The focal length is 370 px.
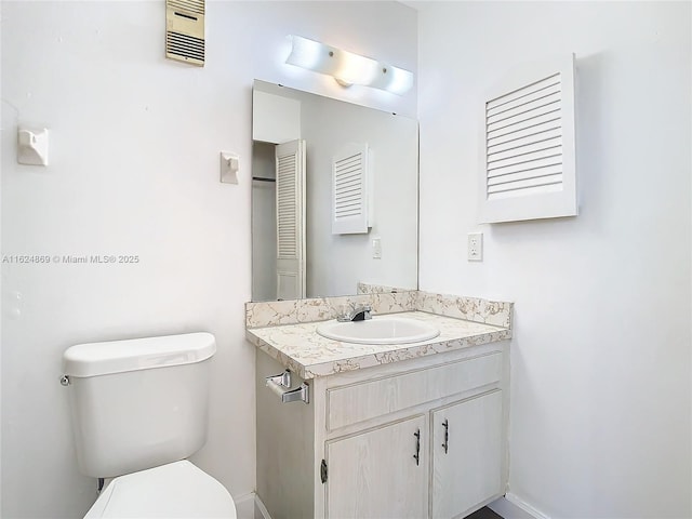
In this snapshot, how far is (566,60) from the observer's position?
1228 millimetres

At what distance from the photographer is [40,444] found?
1.18m

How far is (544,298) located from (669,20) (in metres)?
0.92

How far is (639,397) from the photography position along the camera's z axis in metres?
1.14

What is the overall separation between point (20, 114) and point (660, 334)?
6.76ft

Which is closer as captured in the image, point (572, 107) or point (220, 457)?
point (572, 107)

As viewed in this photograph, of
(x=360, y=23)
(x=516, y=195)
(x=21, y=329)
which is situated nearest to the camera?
(x=21, y=329)

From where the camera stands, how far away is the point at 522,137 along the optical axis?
138 centimetres

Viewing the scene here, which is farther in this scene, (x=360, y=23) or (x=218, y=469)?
(x=360, y=23)

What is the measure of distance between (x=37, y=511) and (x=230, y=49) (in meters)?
1.75

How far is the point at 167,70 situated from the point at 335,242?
94 cm

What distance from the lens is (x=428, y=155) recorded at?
190 centimetres

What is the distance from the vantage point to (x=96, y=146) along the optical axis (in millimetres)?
1239

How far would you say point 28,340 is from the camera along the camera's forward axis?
1.17 metres

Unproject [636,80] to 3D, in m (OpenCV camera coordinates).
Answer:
(0.89, -0.55, 1.13)

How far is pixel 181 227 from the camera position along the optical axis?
1377 millimetres

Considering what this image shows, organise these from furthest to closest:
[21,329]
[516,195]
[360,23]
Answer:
1. [360,23]
2. [516,195]
3. [21,329]

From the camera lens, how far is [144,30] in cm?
131

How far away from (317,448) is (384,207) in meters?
1.18

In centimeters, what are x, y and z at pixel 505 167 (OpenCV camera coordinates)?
(63, -36, 144)

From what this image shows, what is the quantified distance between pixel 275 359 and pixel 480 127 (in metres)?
1.25

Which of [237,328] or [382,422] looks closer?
[382,422]

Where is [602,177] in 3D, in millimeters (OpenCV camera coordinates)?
(839, -267, 1203)
